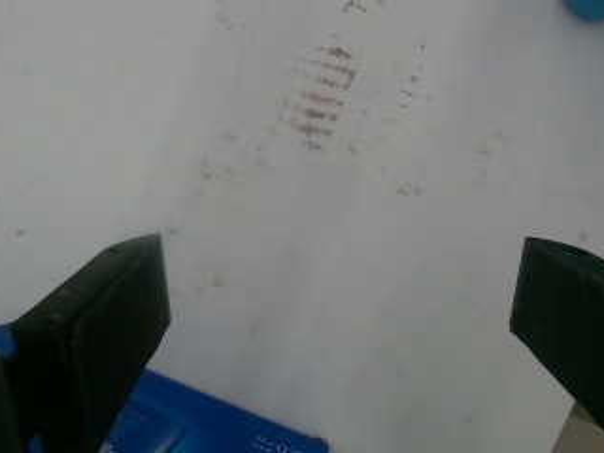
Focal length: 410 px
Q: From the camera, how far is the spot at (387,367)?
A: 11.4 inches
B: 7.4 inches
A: A
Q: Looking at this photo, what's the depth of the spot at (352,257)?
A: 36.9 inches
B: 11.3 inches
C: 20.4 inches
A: B
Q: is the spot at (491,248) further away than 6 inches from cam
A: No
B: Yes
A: B
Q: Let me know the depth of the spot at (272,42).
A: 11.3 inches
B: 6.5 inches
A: A
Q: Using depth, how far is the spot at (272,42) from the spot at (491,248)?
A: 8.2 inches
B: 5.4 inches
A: A
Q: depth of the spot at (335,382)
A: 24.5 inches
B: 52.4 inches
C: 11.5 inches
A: C
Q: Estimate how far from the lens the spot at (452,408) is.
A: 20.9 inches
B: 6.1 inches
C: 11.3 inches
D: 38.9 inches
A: C
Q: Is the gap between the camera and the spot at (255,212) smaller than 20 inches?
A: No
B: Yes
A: B
